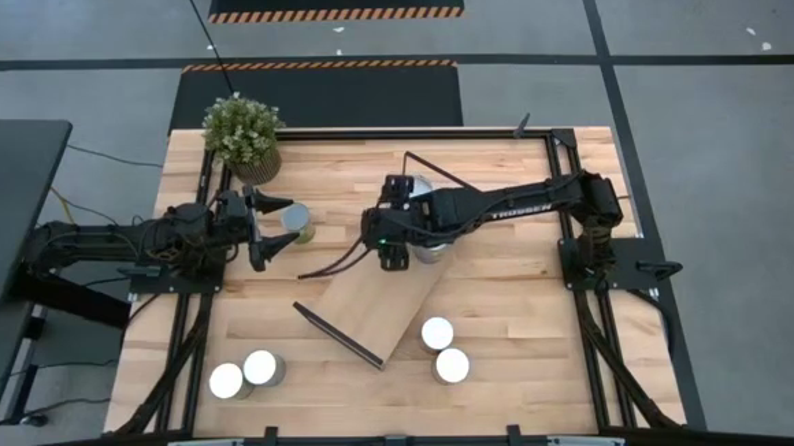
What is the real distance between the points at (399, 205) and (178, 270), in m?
0.484
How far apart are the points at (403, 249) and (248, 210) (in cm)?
32.5
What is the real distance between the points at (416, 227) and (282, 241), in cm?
29.8
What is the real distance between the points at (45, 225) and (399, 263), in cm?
69.4
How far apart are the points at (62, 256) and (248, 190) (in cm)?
36.6
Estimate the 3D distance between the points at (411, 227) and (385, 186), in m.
0.147
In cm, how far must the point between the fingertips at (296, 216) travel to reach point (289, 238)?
5.3
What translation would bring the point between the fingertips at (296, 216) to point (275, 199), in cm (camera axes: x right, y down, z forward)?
-4.5, -3.6, 1.2
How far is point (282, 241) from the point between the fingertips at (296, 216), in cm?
6.3
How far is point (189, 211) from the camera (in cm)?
76.7
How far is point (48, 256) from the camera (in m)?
0.814
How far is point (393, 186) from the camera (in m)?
0.805
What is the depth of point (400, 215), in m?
0.686
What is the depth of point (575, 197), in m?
0.643
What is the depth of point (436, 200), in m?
0.676
